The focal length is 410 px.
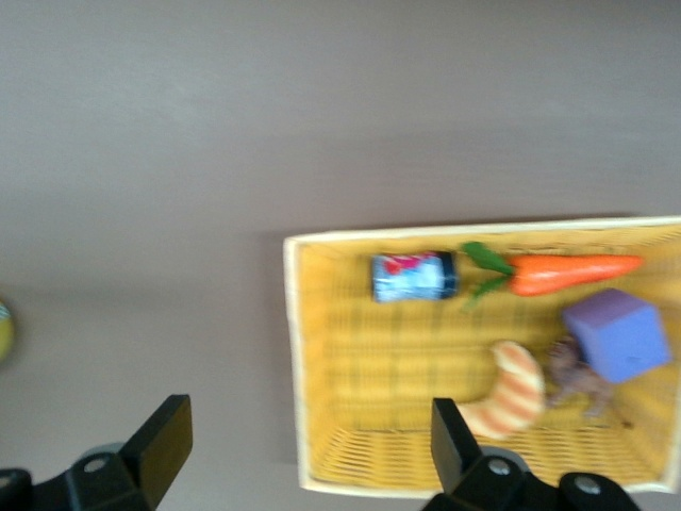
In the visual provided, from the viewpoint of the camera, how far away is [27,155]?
1.347ft

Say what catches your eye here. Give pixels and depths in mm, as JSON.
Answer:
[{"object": "croissant toy", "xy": [511, 391], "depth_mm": 437}, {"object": "purple cube", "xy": [618, 336], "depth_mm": 385}, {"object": "carrot", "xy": [570, 273], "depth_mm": 401}]

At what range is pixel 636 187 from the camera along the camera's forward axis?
41.2cm

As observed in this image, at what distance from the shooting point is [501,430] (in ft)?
1.449

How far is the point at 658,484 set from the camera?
16.73 inches

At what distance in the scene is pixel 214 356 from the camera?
1.511 ft

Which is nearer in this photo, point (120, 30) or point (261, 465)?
point (120, 30)

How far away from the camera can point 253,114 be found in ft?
1.311

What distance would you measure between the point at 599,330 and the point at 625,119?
0.206m

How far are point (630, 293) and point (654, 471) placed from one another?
188mm

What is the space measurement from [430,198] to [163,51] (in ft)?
0.963

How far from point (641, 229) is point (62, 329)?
0.598m

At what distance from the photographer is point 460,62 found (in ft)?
1.270

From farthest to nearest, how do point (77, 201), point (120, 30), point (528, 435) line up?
point (528, 435) → point (77, 201) → point (120, 30)

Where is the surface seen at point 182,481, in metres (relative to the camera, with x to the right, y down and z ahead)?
(-0.197, 0.275, 0.500)

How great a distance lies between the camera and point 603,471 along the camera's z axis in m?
0.437

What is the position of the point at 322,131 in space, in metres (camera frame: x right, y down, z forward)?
(-0.020, -0.123, 0.403)

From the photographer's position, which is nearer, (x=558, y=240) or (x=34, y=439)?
(x=558, y=240)
